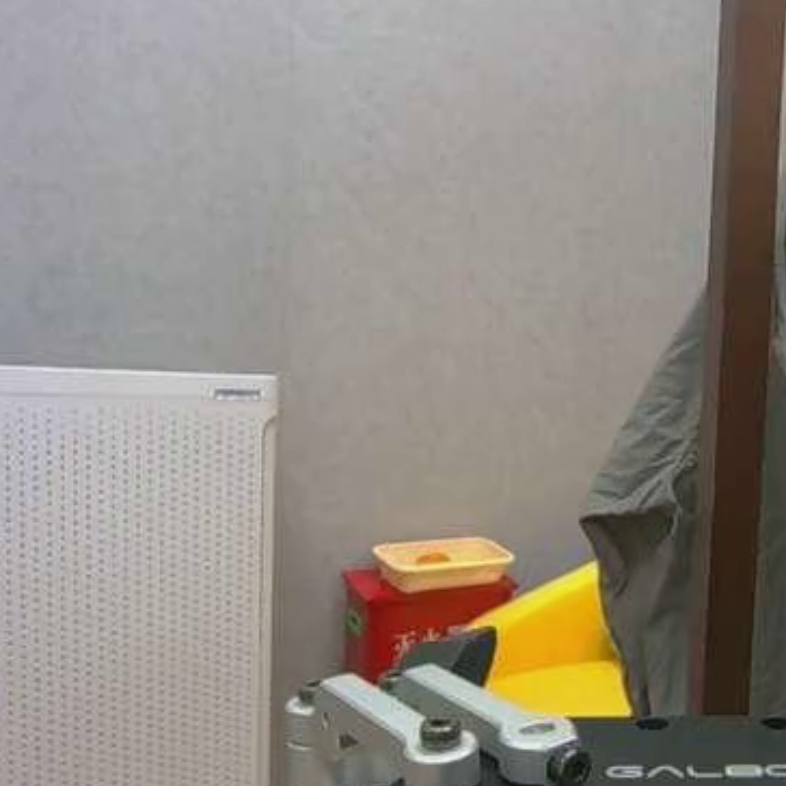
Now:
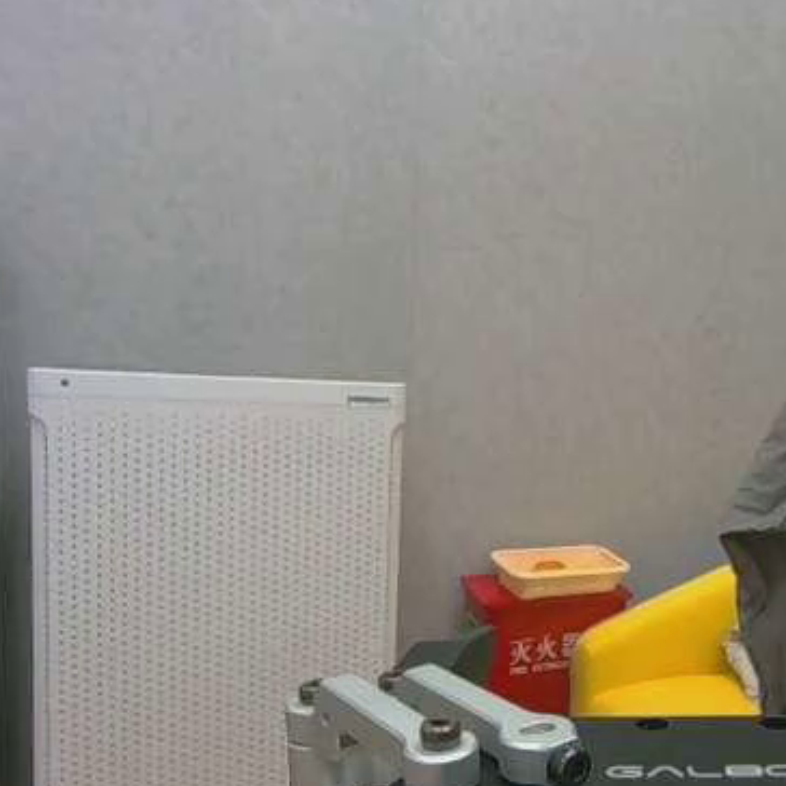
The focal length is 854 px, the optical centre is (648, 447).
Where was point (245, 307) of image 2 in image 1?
[101, 296]
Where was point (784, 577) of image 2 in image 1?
[643, 558]
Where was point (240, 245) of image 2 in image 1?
[95, 230]
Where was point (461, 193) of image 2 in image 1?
[335, 181]
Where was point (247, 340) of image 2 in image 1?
[104, 330]
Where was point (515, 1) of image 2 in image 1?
out of view
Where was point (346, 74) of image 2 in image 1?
[210, 55]
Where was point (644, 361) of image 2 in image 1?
[527, 353]
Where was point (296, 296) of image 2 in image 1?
[159, 285]
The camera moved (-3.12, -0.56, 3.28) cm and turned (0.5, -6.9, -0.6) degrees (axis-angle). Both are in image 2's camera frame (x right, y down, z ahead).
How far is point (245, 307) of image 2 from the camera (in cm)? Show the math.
In image 1: (101, 296)
Lens distortion: small
With the camera's turn undone = (101, 296) rotated by (-0.5, 6.9, 0.6) degrees = (238, 308)
Disparity in x = 238 − 245 = -7 px, too small to triangulate
Estimated depth ≈ 173.3 cm
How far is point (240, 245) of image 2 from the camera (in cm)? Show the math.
In image 1: (95, 230)
Lens distortion: small
With the camera's turn undone = (95, 230) rotated by (-0.5, 6.9, 0.6) degrees = (234, 247)
Disparity in x = 234 − 240 = -6 px, too small to triangulate
Estimated depth ≈ 171.7 cm
